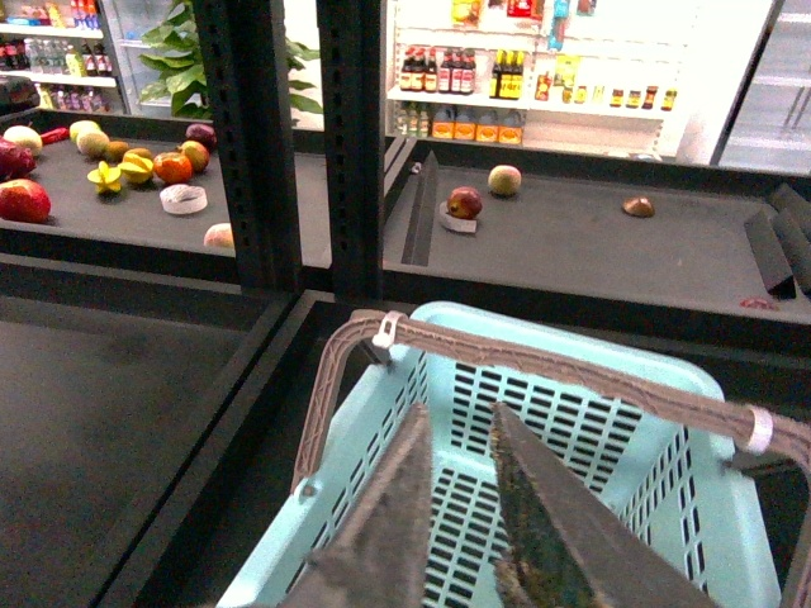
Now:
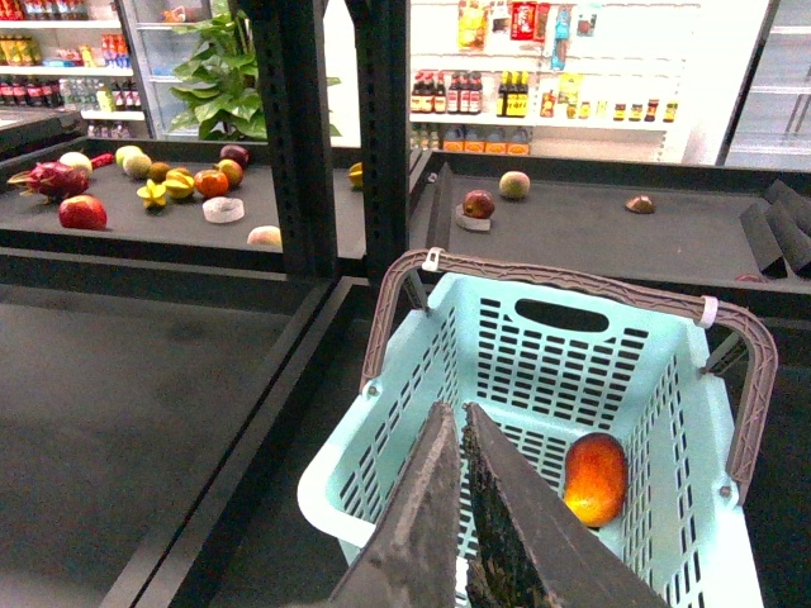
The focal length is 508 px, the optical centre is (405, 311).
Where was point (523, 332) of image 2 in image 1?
[507, 380]
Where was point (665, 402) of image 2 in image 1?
[673, 484]
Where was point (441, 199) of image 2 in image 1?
[424, 194]
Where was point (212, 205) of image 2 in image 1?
[171, 194]
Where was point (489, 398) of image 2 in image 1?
[465, 448]
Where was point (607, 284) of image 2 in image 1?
[619, 383]
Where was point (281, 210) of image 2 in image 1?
[234, 216]
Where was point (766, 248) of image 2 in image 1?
[773, 265]
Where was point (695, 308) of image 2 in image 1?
[739, 426]
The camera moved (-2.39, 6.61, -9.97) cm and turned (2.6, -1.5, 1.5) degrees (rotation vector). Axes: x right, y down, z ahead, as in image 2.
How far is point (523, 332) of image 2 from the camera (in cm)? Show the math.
Same point in image 1: (507, 380)
Lens distortion: small
With the camera's turn undone = (507, 380) rotated by (-2.6, 1.5, -1.5) degrees = (524, 401)
Disparity in y = 401 - 332 = 69 px
Pixels from centre = 401 - 311 = 90 px
Depth = (focal length * move down - pixels from centre * move ahead) / disparity = (508 * 6.61 - 90 * (-9.97)) / 69 = (3357.88 - (-897.3)) / 69 = 4255.18 / 69 = 61.7 cm
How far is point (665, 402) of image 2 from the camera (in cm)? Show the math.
Same point in image 1: (673, 484)
Lens distortion: small
With the camera's turn undone = (673, 484) rotated by (-2.6, 1.5, -1.5) degrees = (700, 505)
Disparity in y = 505 - 402 = 103 px
Pixels from centre = 505 - 311 = 194 px
Depth = (focal length * move down - pixels from centre * move ahead) / disparity = (508 * 6.61 - 194 * (-9.97)) / 103 = (3357.88 - (-1934.18)) / 103 = 5292.06 / 103 = 51.4 cm
